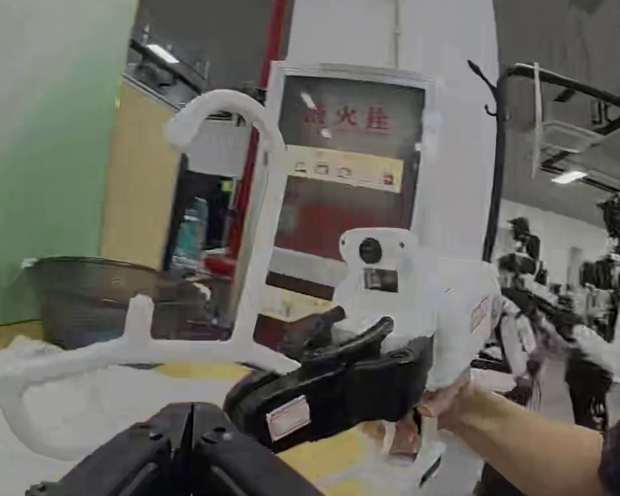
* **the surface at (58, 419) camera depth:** 363 millimetres.
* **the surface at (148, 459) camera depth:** 68 millimetres.
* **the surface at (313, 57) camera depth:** 1622 millimetres.
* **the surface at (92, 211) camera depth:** 804 millimetres.
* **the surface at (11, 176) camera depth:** 552 millimetres.
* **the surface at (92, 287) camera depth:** 778 millimetres.
